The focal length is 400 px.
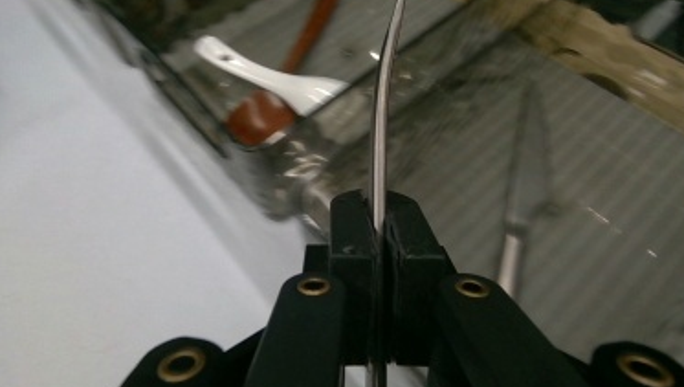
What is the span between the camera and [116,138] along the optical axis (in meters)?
0.267

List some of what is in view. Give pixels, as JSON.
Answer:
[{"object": "thin metal utensil", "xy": [380, 110]}]

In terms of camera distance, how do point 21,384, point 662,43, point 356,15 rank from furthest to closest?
point 356,15 → point 662,43 → point 21,384

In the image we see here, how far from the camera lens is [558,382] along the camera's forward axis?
50 mm

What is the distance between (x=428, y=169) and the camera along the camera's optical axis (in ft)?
0.821

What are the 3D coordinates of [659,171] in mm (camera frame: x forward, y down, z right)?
(250, -14, 195)

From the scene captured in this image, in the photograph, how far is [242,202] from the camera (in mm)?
241

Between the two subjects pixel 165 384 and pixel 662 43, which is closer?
pixel 165 384

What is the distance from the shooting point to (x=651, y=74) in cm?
27.0

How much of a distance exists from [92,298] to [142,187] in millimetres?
70

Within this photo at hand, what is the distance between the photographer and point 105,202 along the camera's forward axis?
243 millimetres

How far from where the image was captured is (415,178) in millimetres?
247

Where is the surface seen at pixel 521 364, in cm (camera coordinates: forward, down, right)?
(5.3, 2.3, 2.4)

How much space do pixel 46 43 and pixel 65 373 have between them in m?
0.263

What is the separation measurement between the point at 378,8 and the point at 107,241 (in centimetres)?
26.5

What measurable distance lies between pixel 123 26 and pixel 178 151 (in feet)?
0.266

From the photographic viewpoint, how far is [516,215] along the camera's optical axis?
0.234m

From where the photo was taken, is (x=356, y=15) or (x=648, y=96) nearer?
(x=648, y=96)
